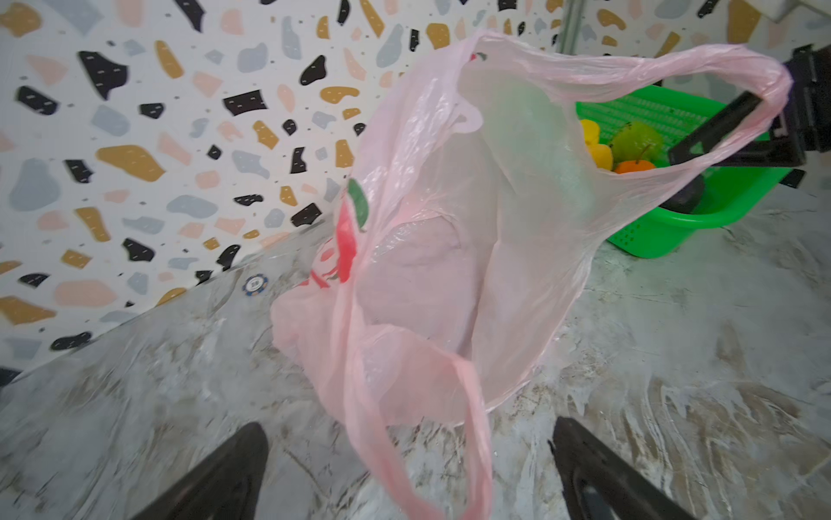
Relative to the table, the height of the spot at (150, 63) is 0.26 m.
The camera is 0.34 m above the table.
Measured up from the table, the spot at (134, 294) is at 0.02 m.
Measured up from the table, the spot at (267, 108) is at 0.18 m.
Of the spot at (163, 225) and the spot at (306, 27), the spot at (306, 27) is higher.
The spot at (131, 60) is 0.27 m above the table.
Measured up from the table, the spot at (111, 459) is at 0.00 m.
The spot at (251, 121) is 0.17 m above the table.
